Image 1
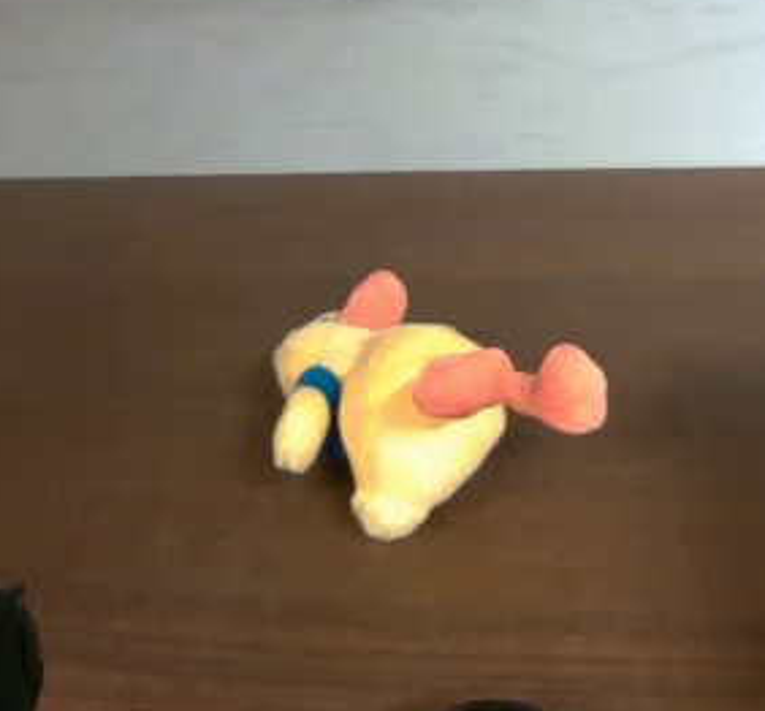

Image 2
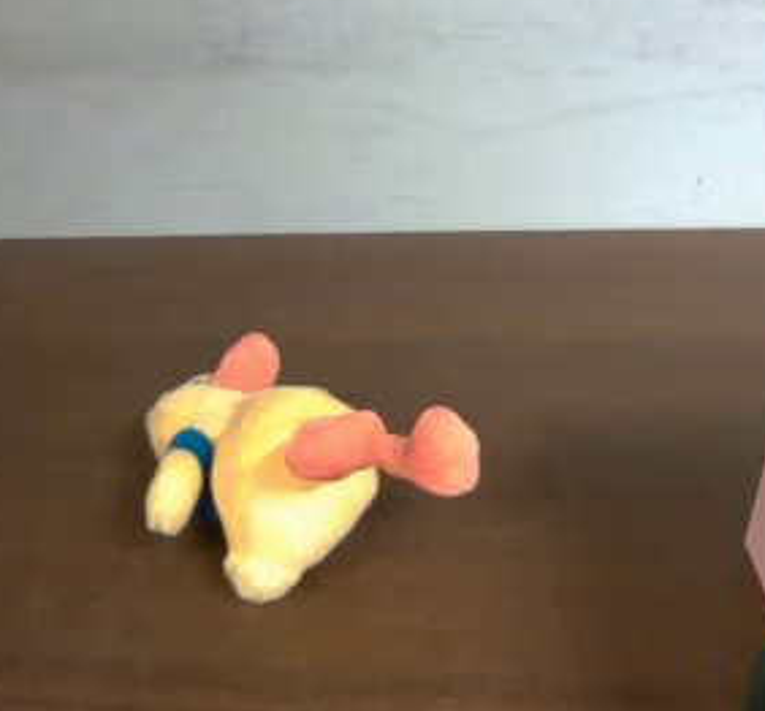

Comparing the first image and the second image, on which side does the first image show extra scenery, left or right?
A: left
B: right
A: left
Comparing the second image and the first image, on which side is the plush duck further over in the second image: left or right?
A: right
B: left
B: left
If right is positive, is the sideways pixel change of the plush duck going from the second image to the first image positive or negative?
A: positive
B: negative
A: positive
